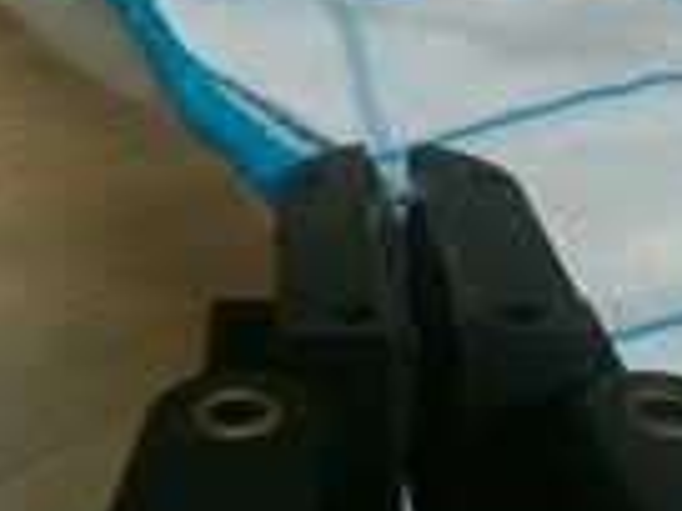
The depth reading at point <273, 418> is 73 mm.
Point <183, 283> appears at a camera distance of 172 mm.
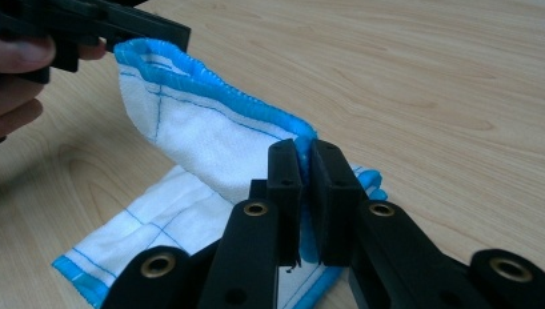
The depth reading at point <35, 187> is 228 mm.
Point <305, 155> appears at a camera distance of 96 mm.
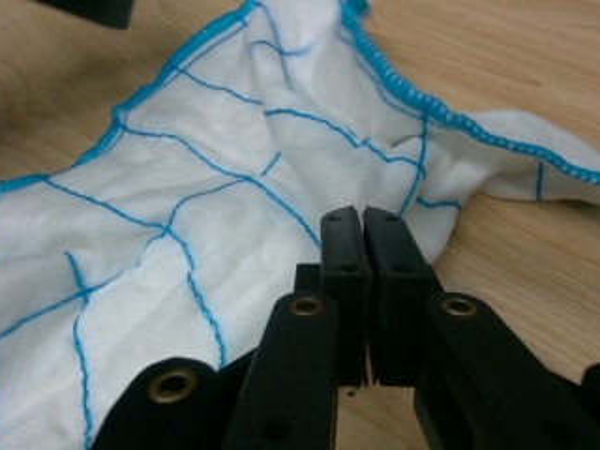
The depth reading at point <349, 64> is 196 mm.
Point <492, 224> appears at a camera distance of 146 mm.
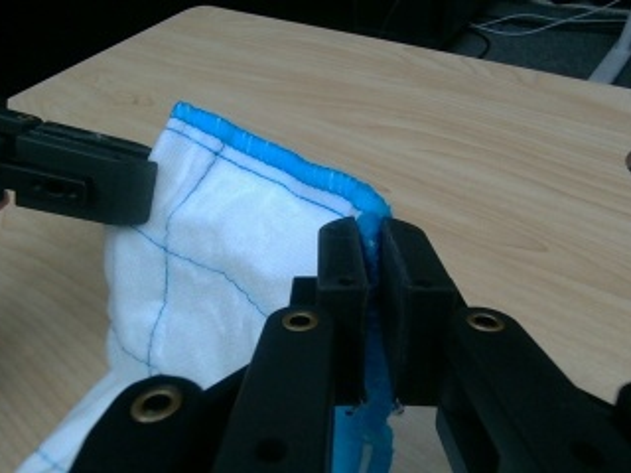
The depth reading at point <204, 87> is 408 mm.
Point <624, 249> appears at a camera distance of 223 mm.
